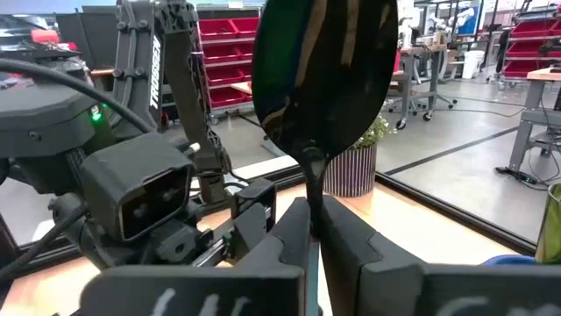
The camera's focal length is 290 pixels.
1. Estimate the distance that separates the surface at column 455, row 125 and the surface at column 236, row 259. Tell me briefly.
Close to 344.9 centimeters.
2. the depth at the surface at column 398, row 143? Tell me briefly.
Roughly 275.1 centimeters from the viewpoint.
3. Is the surface at column 455, row 125 at less than 240 centimeters from the camera? (Y/N)
N
